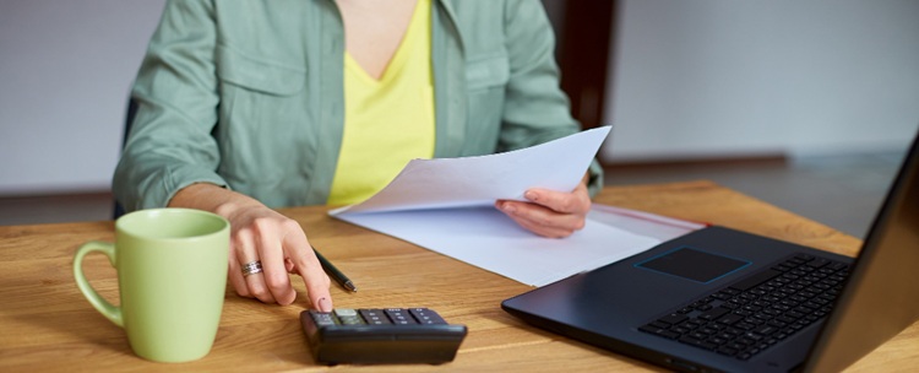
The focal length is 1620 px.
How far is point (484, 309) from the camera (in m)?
1.233
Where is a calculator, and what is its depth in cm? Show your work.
Pixel: (381, 336)
Edge pixels: (303, 330), (463, 338)
Span in pixels = √((463 - 303)² + (338 - 330)²) = 160 px
Real span ≈ 10.9 cm
Depth = focal length · real span / span in pixels = 1620 · 10.9 / 160 = 110.4 cm
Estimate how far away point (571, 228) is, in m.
1.440
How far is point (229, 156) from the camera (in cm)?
160.4
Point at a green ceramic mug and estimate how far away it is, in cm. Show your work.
Pixel: (164, 280)
Edge pixels: (163, 209), (167, 361)
Span in pixels = √((167 - 163)² + (361 - 209)²) = 152 px
Real span ≈ 10.1 cm
Depth = focal length · real span / span in pixels = 1620 · 10.1 / 152 = 107.6 cm
